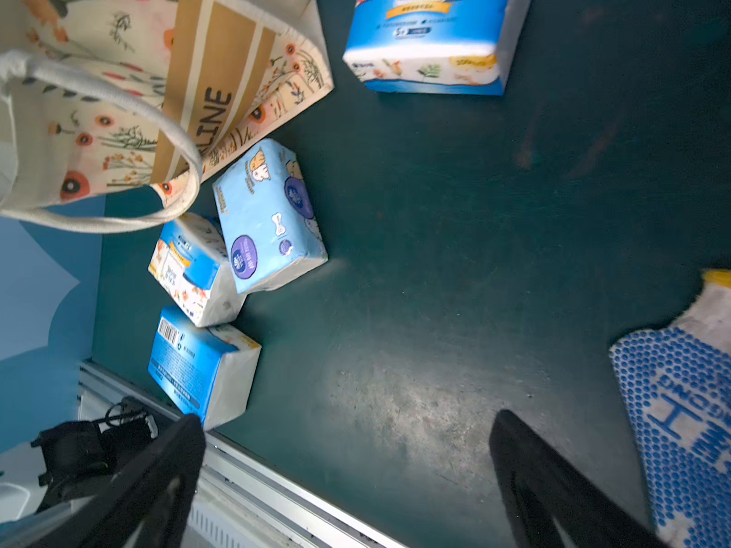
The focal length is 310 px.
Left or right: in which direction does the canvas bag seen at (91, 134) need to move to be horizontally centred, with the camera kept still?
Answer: right
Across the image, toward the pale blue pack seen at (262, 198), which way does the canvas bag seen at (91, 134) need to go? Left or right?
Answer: right
